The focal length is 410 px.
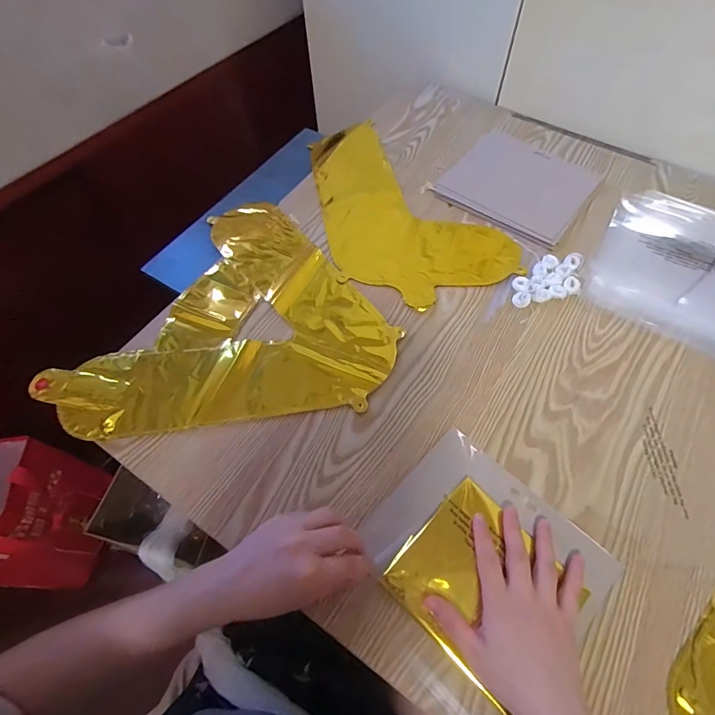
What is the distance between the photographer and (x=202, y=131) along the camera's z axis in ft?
3.339

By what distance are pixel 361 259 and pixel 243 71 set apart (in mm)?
836

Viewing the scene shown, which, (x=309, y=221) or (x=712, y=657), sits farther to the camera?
(x=309, y=221)

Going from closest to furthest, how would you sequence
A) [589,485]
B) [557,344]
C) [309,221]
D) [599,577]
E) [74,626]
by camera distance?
1. [74,626]
2. [599,577]
3. [589,485]
4. [557,344]
5. [309,221]

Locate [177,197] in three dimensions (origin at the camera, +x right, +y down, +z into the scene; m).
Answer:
(-0.448, -0.397, 1.012)

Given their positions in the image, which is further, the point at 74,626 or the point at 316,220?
the point at 316,220

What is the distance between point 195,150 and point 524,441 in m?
1.025

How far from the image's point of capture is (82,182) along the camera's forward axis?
0.773 metres

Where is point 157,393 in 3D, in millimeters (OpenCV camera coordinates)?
(-232, 41, 473)

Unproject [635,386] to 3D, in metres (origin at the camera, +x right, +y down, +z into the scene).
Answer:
(0.316, 0.032, 0.463)

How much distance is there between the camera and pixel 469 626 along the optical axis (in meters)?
0.331

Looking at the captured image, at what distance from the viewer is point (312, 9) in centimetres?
87.1

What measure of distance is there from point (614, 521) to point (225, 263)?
1.805ft

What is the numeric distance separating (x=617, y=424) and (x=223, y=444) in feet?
1.398

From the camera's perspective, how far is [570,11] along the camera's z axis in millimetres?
575

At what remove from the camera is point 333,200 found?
2.043 ft

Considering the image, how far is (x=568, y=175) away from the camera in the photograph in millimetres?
640

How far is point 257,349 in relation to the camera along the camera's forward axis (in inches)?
19.41

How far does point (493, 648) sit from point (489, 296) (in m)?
0.377

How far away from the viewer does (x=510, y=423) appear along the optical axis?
1.455 ft

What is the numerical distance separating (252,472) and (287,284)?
9.67 inches

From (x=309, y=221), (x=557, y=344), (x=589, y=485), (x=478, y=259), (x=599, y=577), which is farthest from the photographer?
(x=309, y=221)

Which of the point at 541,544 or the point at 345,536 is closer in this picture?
the point at 345,536
